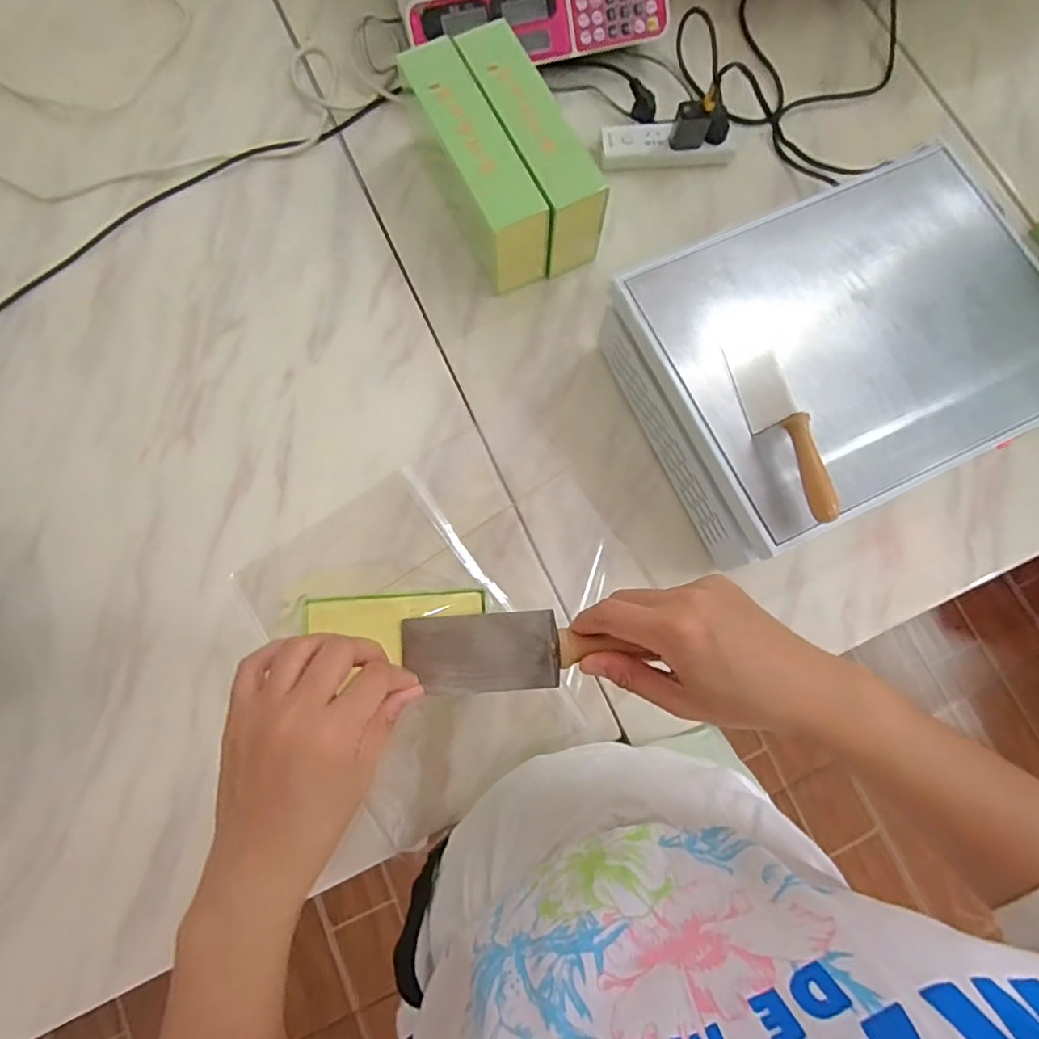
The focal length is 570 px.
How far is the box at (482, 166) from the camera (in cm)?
68.8
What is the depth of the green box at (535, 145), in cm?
69.1
